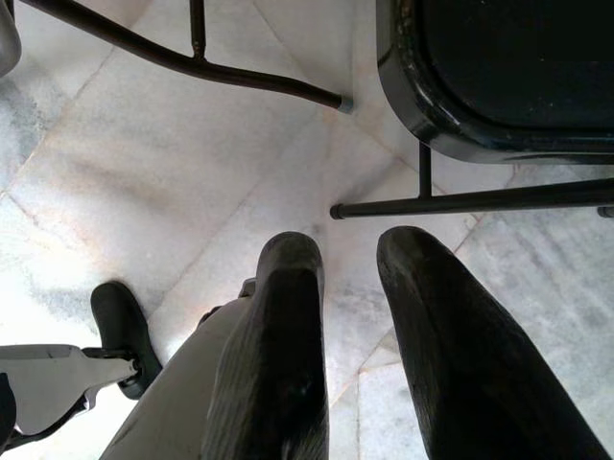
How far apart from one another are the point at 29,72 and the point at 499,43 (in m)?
0.720

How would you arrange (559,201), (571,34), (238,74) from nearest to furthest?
(571,34)
(559,201)
(238,74)

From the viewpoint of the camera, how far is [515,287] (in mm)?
646

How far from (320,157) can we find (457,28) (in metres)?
0.420

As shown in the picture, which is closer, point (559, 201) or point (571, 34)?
point (571, 34)

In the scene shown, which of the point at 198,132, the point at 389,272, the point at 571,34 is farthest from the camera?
the point at 198,132

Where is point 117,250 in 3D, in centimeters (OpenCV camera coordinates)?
(-31.6, 3.8, 63.3)

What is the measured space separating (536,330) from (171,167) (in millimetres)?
668

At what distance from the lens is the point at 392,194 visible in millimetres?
631

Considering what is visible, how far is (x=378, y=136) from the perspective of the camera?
627mm

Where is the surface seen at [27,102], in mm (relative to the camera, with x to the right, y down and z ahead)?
(-466, -207, 632)

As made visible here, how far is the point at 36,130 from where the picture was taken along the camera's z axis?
0.633m

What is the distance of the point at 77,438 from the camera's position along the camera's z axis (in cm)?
64.0

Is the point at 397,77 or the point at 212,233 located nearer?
the point at 397,77

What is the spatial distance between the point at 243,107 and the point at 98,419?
569mm

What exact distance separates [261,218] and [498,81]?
1.510 feet

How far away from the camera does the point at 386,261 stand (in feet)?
0.308

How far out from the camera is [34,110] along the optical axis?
63.2 centimetres

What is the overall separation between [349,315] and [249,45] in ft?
1.546

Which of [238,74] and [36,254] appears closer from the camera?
[238,74]

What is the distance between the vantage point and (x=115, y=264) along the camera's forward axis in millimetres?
634

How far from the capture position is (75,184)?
63.3cm

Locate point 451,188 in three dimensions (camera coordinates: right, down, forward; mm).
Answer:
(234, -64, 635)
